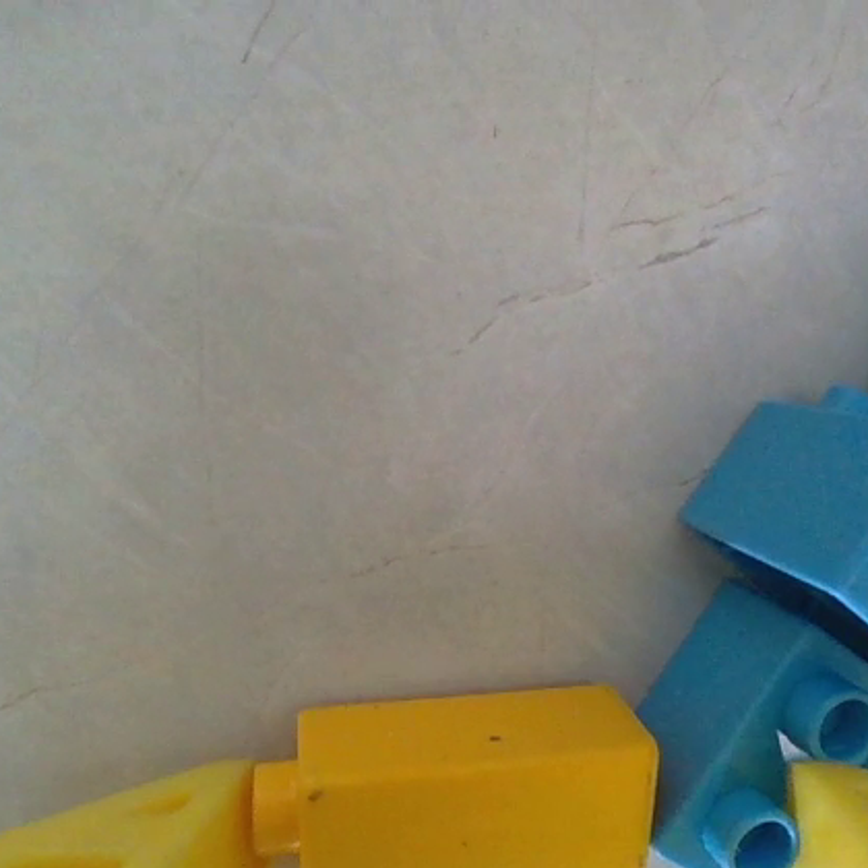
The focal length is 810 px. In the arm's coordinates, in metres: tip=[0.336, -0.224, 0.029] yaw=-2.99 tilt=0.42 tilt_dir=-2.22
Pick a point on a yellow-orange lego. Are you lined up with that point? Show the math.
Yellow-orange lego: pixel (470, 838)
Spot straight below the gripper: (526, 805)
Offset right in the image ≈ -0.008 m
Offset up in the image ≈ 0.001 m
Image right, in the arm's axes = (cos(yaw), sin(yaw)) = (cos(-2.99), sin(-2.99)) = (-0.989, -0.151)
Image up, in the arm's axes = (-sin(yaw), cos(yaw)) = (0.151, -0.989)
Move = offset right × image right + offset up × image up = -0.008 × (-0.989, -0.151) + 0.001 × (0.151, -0.989) = (0.008, 0.000) m
New position = tip + move = (0.336, -0.224) + (0.008, 0.000) = (0.344, -0.224) m
Length of the move = √(0.008² + 0.000²) = 0.008 m
Lined up (within 0.02 m)? 0.008 < 0.02, so yes
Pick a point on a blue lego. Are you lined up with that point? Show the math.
Blue lego: pixel (722, 714)
Spot straight below the gripper: (526, 805)
Offset right in the image ≈ 0.024 m
Offset up in the image ≈ 0.010 m
Image right, in the arm's axes = (cos(yaw), sin(yaw)) = (cos(-2.99), sin(-2.99)) = (-0.989, -0.151)
Image up, in the arm's axes = (-sin(yaw), cos(yaw)) = (0.151, -0.989)
Move = offset right × image right + offset up × image up = 0.024 × (-0.989, -0.151) + 0.010 × (0.151, -0.989) = (-0.022, -0.014) m
New position = tip + move = (0.336, -0.224) + (-0.022, -0.014) = (0.314, -0.238) m
Length of the move = √((-0.022)² + (-0.014)²) = 0.026 m
Lined up (within 0.02 m)? 0.026 ≥ 0.02, so no
